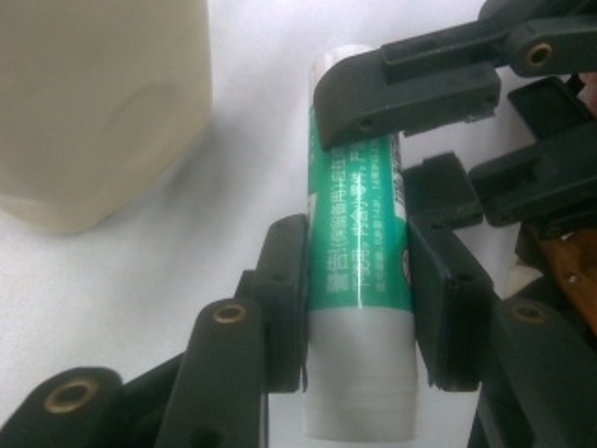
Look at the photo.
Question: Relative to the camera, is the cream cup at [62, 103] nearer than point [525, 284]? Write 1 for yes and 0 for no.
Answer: 1

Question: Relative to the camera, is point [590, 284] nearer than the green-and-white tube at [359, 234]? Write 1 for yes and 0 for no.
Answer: 0

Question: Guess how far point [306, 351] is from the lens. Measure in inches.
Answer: 3.2 in.

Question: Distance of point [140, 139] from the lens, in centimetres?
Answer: 12.7 cm.

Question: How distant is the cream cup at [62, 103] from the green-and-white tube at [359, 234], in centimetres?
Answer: 7.1 cm.

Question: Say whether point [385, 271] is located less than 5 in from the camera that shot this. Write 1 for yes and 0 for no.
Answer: 1

